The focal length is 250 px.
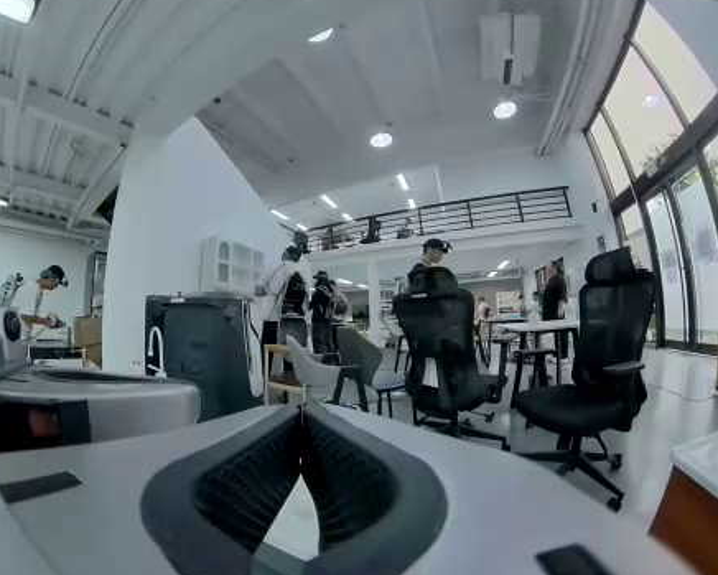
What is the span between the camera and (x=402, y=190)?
281.93 inches

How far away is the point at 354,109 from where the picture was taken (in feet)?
17.119

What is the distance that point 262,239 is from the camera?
13.524 feet

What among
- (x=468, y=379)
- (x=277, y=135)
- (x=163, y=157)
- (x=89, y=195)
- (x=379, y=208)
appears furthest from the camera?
(x=379, y=208)

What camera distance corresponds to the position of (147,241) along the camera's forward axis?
4.461 ft

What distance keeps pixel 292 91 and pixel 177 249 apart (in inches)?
175.99

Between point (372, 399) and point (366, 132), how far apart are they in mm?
6530

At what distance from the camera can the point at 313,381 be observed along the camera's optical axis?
4.215 feet

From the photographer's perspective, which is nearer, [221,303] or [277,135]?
[221,303]

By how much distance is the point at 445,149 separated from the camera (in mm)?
6010

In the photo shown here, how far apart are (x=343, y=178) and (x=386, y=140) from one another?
1.800 meters

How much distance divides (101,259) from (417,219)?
6730 mm

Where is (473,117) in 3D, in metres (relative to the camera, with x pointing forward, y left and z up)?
(5.376, -2.967, 4.061)

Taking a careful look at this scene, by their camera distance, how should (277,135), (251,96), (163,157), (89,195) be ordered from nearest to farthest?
(163,157) < (89,195) < (251,96) < (277,135)

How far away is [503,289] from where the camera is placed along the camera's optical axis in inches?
252.19

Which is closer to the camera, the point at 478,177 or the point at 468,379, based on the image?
the point at 468,379

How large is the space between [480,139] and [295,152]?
192.61 inches

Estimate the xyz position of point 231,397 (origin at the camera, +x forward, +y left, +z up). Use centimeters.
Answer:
(146.5, 84.1, -76.8)

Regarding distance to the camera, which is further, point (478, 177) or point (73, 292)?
point (478, 177)

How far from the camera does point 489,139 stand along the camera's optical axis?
555.4 cm

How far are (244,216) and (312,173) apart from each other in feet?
13.261

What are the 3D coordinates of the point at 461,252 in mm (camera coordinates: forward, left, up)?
(5894, -2450, 802)

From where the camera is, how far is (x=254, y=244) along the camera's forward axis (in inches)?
153.18
